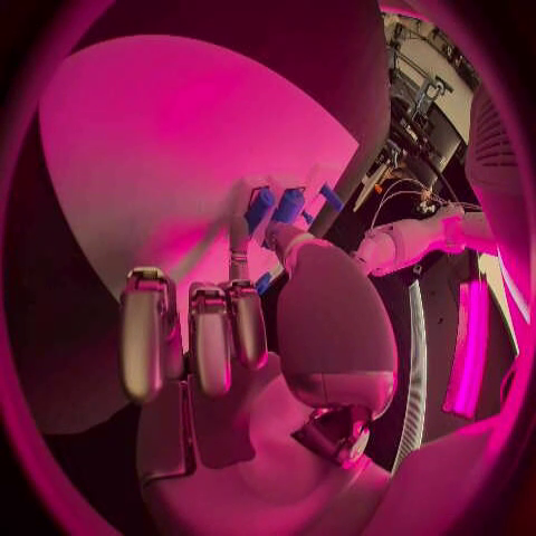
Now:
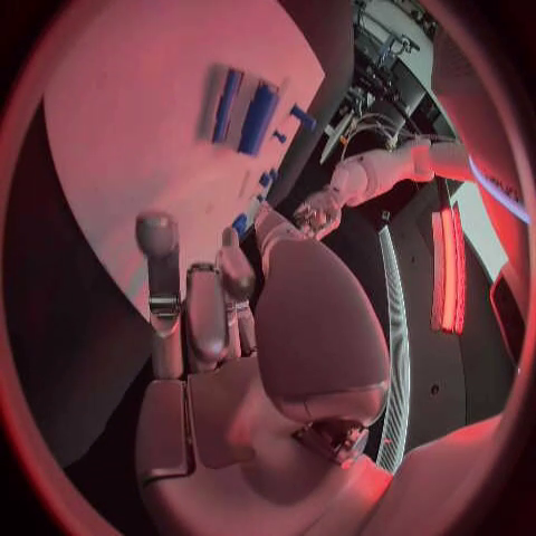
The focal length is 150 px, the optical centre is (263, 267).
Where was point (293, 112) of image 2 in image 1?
[321, 191]
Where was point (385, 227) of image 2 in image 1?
[416, 282]
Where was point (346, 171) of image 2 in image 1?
[374, 241]
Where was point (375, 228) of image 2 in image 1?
[405, 282]
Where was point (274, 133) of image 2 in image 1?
[301, 213]
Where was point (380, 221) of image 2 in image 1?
[411, 275]
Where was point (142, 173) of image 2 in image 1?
[175, 272]
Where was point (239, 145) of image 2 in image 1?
[263, 242]
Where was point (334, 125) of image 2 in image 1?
[370, 174]
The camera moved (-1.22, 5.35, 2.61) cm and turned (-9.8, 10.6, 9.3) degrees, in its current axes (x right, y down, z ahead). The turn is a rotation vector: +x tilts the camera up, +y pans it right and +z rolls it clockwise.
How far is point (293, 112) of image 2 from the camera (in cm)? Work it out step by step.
In image 1: (321, 191)
Lens distortion: too large to triangulate
Estimated depth ≈ 19.1 cm
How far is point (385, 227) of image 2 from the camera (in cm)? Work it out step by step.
In image 1: (416, 282)
Lens distortion: too large to triangulate
Estimated depth ≈ 226.1 cm
